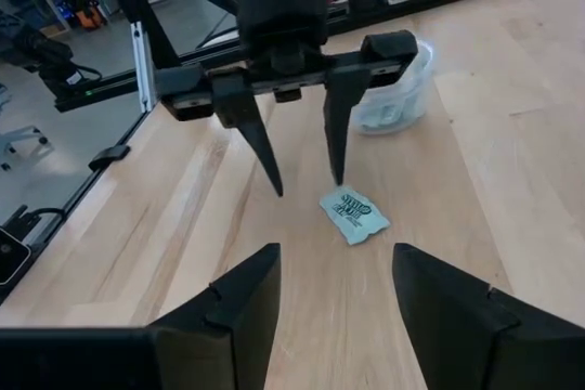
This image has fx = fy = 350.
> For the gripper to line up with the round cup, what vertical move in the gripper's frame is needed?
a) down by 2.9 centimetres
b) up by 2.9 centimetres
b)
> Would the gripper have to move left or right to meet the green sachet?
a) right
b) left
a)
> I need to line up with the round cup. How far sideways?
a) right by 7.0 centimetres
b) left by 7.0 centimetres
a)
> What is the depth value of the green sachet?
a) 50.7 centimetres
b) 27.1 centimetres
b)
